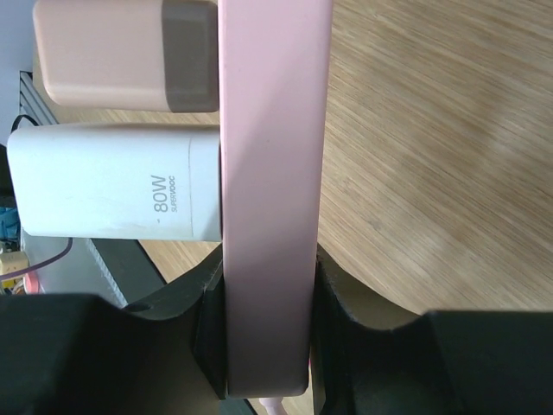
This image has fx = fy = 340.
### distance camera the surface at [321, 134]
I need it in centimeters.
9.1 centimeters

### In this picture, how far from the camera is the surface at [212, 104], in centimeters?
9.5 centimeters

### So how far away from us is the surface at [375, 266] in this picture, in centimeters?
22.9 centimeters

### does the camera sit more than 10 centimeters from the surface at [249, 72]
no

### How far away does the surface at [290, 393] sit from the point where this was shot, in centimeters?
11.0 centimeters

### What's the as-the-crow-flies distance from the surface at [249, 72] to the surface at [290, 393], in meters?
0.098 meters

